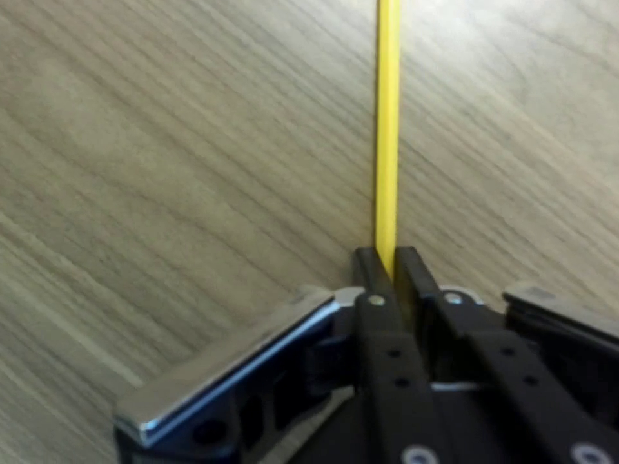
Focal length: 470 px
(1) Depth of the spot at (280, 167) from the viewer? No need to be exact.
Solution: 0.17 m
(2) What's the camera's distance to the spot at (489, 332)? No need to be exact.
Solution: 0.10 m
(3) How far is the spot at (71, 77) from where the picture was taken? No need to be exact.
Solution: 0.18 m
